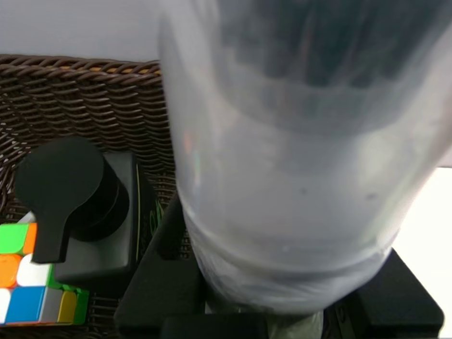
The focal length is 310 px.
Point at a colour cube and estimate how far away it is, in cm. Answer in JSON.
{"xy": [5, 279], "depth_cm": 17.2}
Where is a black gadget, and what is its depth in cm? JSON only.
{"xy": [87, 216], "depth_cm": 11.4}
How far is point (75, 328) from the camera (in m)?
0.20
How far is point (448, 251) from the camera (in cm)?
24.1
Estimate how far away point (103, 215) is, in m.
0.12
